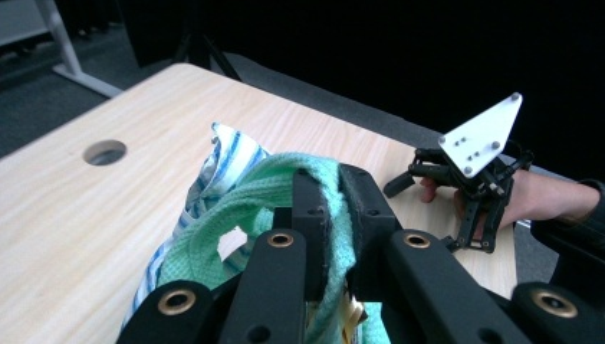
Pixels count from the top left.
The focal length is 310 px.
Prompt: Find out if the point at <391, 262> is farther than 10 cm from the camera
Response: No

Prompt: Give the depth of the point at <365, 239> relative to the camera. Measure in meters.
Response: About 0.078 m from the camera.

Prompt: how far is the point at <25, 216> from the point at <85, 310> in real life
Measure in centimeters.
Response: Roughly 13.5 cm in a straight line.

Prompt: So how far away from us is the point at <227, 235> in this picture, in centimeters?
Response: 33.9 cm, roughly.

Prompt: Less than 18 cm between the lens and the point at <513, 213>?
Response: No

